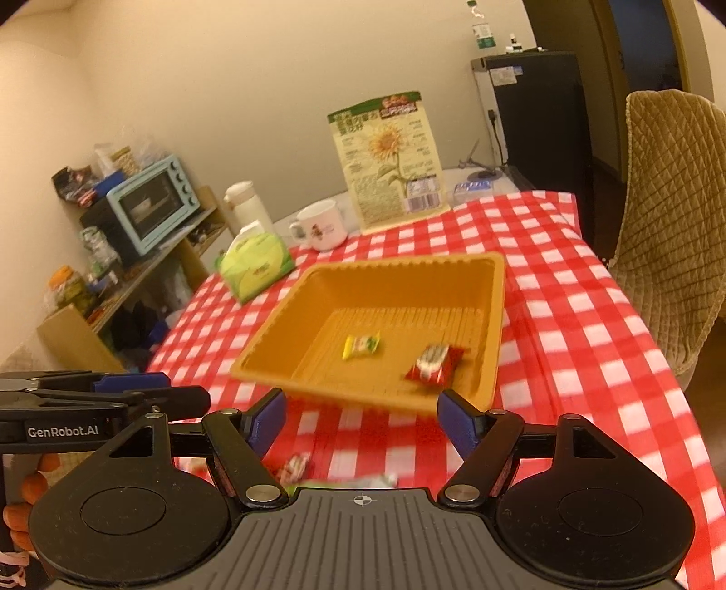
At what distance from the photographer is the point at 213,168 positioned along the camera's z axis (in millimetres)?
1312

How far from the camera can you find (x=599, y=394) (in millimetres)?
256

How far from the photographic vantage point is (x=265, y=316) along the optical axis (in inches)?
21.98

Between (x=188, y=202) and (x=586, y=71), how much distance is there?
2912 mm

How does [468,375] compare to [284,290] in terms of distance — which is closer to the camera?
[468,375]

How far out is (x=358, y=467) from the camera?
11.49 inches

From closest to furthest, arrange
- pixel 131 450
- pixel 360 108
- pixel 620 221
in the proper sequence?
pixel 131 450, pixel 360 108, pixel 620 221

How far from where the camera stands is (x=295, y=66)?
3.363 feet

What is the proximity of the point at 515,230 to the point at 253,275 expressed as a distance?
470 mm

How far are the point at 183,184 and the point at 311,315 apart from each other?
4.111 ft

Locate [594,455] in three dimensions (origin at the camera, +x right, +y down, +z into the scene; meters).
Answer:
(0.060, 0.037, 0.068)

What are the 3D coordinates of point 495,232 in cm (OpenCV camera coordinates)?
(21.8, -13.5, 52.0)

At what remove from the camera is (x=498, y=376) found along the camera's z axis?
0.319 meters

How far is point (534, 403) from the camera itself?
0.278m

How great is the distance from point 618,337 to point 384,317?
295 mm

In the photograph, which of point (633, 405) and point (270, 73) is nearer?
point (633, 405)

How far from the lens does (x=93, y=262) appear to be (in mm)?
1049

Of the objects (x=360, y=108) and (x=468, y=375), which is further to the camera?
(x=360, y=108)

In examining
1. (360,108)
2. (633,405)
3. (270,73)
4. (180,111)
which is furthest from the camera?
(180,111)

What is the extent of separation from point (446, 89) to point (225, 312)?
1.074m

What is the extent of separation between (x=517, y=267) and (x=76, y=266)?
149.2cm

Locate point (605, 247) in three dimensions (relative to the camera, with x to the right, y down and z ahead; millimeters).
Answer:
(1344, -371, 1506)

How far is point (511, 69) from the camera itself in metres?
0.697
